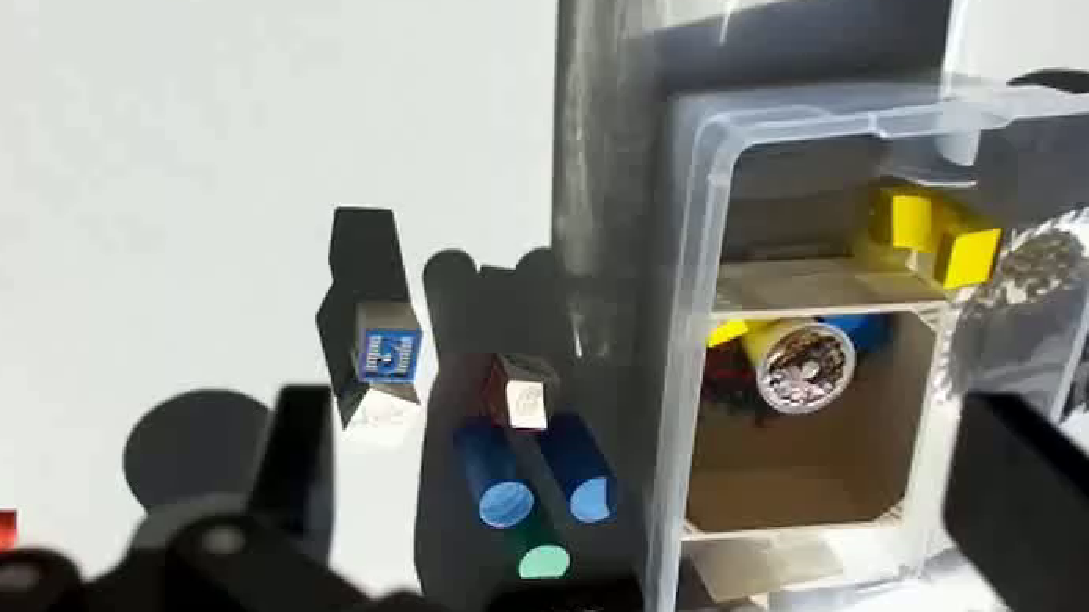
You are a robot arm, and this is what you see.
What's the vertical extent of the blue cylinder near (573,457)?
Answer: 61 millimetres.
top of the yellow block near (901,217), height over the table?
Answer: 24 millimetres.
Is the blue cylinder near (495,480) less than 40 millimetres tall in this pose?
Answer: No.
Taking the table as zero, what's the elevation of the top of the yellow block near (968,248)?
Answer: 55 millimetres.
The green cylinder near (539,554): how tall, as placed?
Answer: 61 millimetres.
